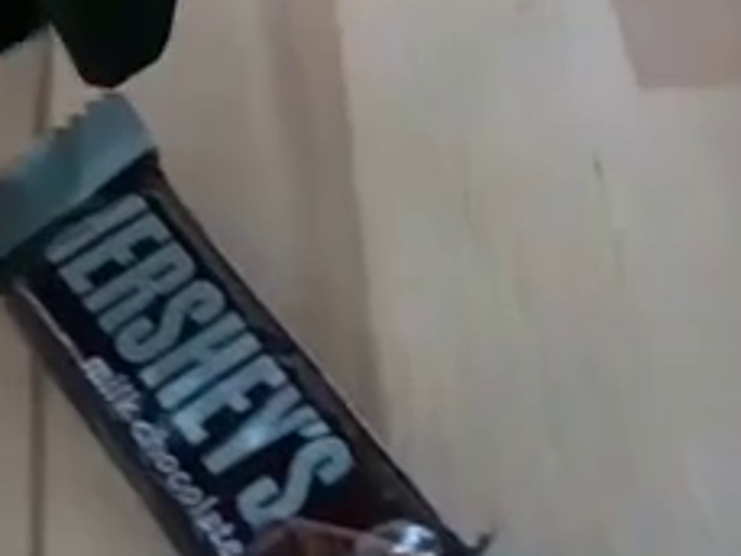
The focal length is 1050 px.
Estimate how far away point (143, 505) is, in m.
0.131
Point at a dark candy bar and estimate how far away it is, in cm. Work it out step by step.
Position in the image: (257, 463)
Endpoints: (126, 472), (294, 340)
Apparent size = sqrt((294 - 126)^2 + (472 - 340)^2) = 214 px
Real size: about 2.7 cm
Distance from the camera = focal length * real size / apparent size = 1050 * 2.7 / 214 = 13.2 cm
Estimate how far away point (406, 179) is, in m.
0.152
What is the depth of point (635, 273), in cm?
14.7
